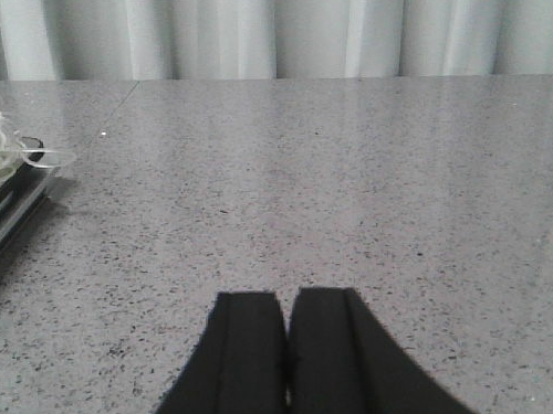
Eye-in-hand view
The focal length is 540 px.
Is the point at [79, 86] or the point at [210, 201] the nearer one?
the point at [210, 201]
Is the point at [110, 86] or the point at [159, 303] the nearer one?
the point at [159, 303]
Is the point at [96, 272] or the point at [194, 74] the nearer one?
the point at [96, 272]
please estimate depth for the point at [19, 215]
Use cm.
approximately 31.4 cm
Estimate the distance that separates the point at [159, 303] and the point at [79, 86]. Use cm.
approximately 45.4 cm
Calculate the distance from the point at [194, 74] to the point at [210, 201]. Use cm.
approximately 38.2 cm
